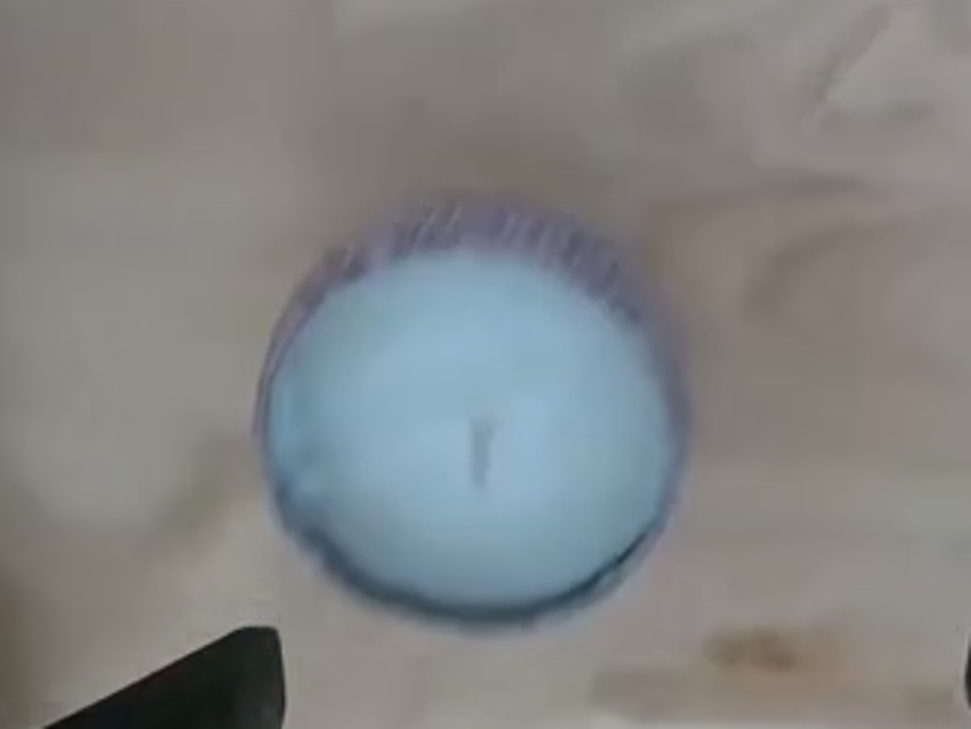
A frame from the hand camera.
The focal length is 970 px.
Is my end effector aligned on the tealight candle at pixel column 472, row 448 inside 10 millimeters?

No.

